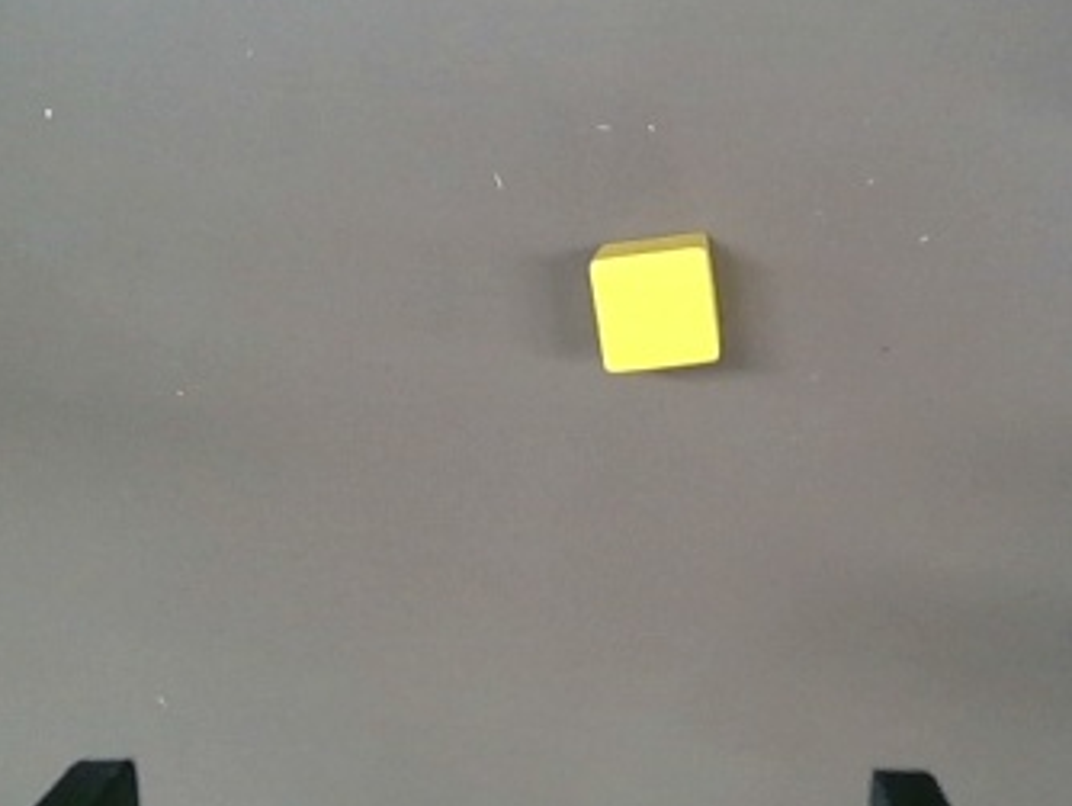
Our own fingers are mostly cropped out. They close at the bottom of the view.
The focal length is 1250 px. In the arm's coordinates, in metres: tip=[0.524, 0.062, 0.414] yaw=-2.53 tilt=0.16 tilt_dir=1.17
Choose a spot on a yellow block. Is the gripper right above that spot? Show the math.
Yellow block: at (649, 287)
Spot straight below the gripper: (682, 316)
Offset right in the picture ≈ -0.014 m
Offset up in the picture ≈ 0.012 m
Picture right, in the arm's axes = (cos(yaw), sin(yaw)) = (cos(-2.53), sin(-2.53)) = (-0.819, -0.574)
Picture up, in the arm's axes = (-sin(yaw), cos(yaw)) = (0.574, -0.819)
Move = offset right * picture right + offset up * picture up = -0.014 * (-0.819, -0.574) + 0.012 * (0.574, -0.819) = (0.018, -0.002) m
Goal = tip + move = (0.524, 0.062) + (0.018, -0.002) = (0.542, 0.060) m
Length of the move = sqrt(0.018^2 + (-0.002)^2) = 0.018 m
Lined up (within 0.02 m)? 0.018 < 0.02, so yes
